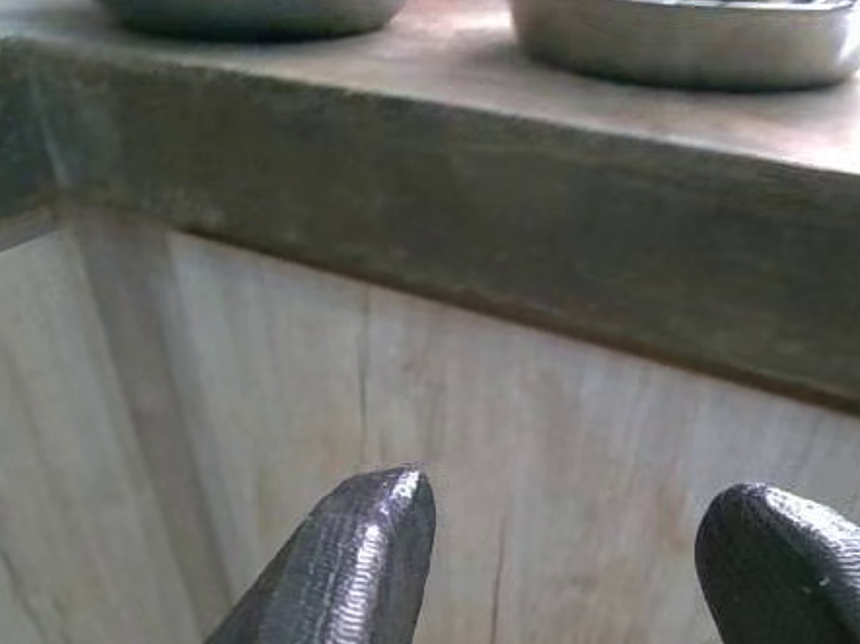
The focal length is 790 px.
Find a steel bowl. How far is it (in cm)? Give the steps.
Pixel: (164, 4)
Opposite edges: (100, 3), (403, 3)
Span in the image = 403 - 100 = 303 px
Physical span ≈ 14.0 cm
Depth = focal length * physical span / span in the image = 790 * 14.0 / 303 = 36.5 cm
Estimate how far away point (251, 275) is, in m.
0.41
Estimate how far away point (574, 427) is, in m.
0.37
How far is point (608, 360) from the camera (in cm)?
34.0
